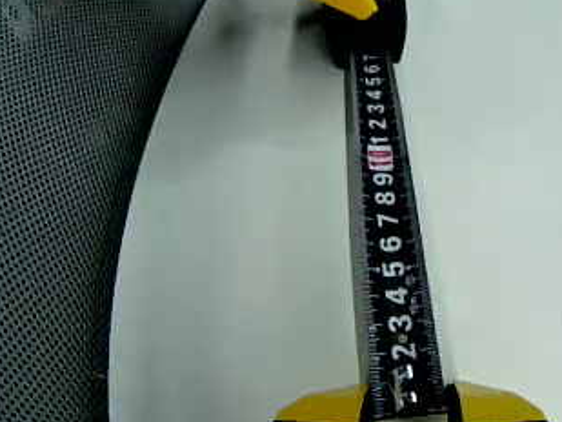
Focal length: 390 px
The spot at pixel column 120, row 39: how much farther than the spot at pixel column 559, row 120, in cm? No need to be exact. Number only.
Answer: 10
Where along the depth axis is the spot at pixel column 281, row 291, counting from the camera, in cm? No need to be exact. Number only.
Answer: 15
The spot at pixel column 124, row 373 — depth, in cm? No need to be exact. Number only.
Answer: 16
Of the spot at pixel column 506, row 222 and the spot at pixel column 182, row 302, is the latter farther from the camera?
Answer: yes
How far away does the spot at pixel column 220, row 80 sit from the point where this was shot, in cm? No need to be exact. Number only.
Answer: 23
